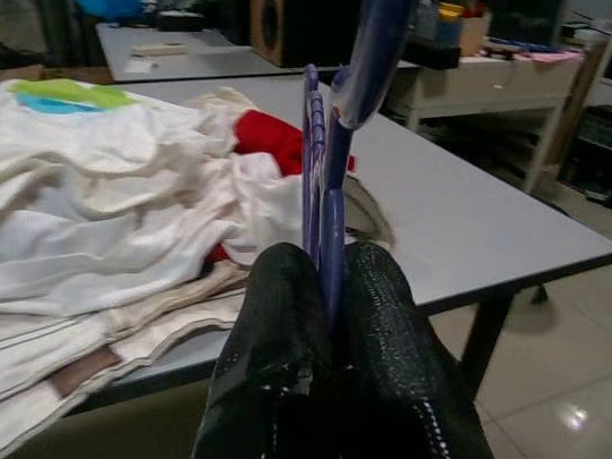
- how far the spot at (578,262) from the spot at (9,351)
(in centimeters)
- 46 cm
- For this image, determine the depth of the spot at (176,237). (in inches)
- 13 in
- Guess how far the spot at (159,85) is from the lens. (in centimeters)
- 86 cm
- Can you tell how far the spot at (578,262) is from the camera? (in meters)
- 0.44 m
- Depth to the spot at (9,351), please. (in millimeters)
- 263 mm
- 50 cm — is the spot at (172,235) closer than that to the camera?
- yes
